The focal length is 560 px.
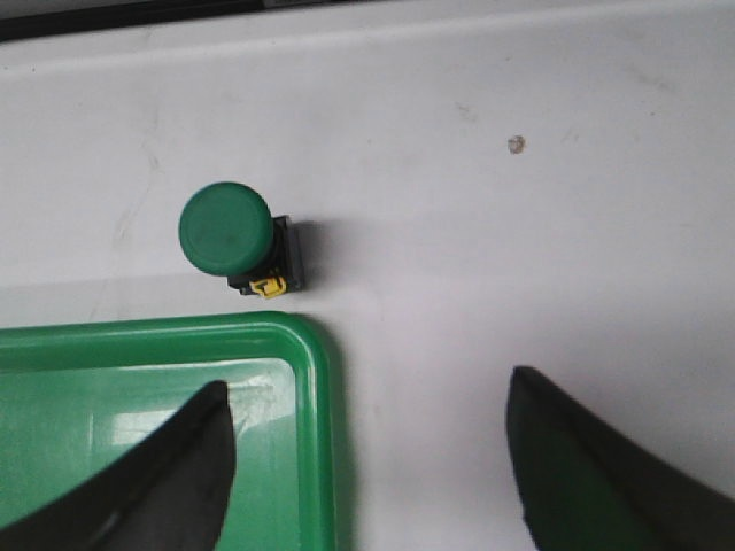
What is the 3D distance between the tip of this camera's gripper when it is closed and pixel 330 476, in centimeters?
16.0

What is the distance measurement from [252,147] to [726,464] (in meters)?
0.286

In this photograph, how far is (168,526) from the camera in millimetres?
80

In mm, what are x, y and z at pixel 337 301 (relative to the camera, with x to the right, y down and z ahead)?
(-14, 21, 298)

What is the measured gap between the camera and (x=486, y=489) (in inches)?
10.70

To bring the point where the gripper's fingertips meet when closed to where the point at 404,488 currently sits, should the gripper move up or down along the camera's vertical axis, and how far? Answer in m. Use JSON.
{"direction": "down", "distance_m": 0.078}

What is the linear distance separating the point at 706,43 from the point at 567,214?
12.1 centimetres

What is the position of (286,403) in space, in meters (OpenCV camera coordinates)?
(-0.040, 0.072, 0.290)

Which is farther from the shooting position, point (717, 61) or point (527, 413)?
point (717, 61)

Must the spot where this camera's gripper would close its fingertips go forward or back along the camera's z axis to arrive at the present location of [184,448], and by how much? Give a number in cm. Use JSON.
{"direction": "back", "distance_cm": 3.0}

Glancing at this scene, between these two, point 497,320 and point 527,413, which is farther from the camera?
point 497,320

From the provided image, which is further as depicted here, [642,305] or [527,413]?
[642,305]

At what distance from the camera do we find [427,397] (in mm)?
283

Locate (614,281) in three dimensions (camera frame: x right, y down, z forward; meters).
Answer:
(0.126, 0.010, 0.285)

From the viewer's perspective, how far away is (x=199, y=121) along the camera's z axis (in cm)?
32.9

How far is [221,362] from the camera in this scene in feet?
0.973

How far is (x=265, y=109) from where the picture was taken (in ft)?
1.068

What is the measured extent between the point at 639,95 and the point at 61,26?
34.1 cm

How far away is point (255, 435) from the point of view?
0.288 m

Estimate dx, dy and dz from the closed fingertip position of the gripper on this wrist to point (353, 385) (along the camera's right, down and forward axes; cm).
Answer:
(-0.8, 3.1, 17.2)

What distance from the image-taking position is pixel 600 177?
296 millimetres

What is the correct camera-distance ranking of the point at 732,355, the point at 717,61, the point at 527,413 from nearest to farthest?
1. the point at 527,413
2. the point at 732,355
3. the point at 717,61

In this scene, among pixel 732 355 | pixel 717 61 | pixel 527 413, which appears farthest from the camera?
pixel 717 61

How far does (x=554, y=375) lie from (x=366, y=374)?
9.2cm

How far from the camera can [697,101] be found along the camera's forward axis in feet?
0.979

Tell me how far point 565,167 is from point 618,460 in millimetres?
245

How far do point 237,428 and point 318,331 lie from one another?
0.210 feet
